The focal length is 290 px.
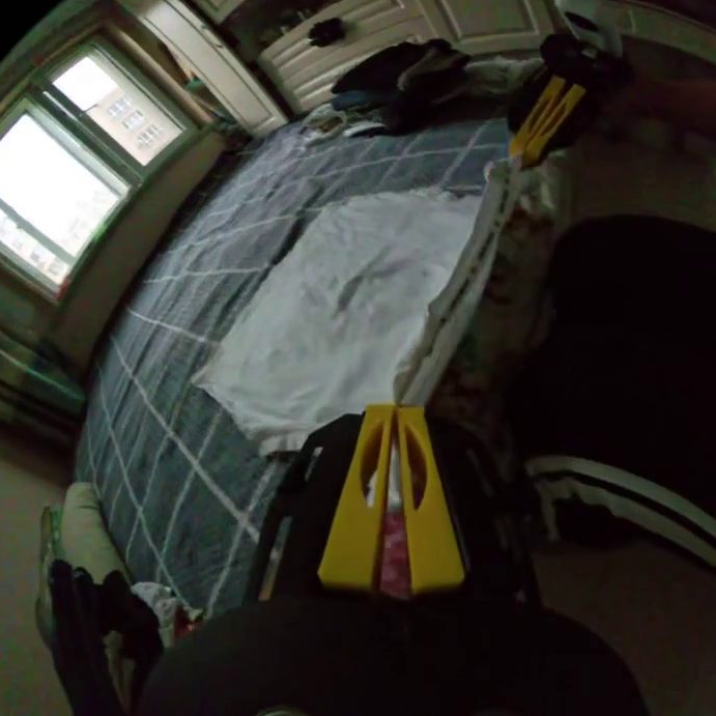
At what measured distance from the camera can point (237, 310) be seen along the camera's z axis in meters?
0.54

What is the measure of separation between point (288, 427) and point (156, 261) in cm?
171.3

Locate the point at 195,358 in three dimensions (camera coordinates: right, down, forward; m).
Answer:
(-0.327, -0.009, 0.546)

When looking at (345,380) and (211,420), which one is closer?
(345,380)

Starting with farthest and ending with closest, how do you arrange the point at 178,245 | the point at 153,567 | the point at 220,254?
1. the point at 178,245
2. the point at 220,254
3. the point at 153,567

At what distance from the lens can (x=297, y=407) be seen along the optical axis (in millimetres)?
326

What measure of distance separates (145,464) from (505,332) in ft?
2.23

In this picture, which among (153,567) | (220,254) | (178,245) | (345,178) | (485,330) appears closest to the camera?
(485,330)

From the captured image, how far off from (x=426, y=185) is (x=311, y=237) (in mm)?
231

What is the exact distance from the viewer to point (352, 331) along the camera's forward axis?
348 millimetres

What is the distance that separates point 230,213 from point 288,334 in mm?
927

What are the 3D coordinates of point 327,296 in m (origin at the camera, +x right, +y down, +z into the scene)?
(-0.043, -0.086, 0.410)

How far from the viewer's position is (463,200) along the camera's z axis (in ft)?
1.27

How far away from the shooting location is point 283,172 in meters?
0.97

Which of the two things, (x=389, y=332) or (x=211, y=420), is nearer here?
(x=389, y=332)

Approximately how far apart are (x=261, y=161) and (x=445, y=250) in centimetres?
147.2

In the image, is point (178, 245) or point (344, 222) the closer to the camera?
point (344, 222)

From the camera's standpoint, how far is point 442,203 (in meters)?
0.41

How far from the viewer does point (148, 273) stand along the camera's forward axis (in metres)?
1.48

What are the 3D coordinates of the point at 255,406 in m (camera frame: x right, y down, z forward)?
(-0.135, 0.060, 0.369)

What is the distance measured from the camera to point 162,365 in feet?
2.11

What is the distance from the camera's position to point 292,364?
0.37 metres

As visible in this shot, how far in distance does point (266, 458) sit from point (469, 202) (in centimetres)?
43.5
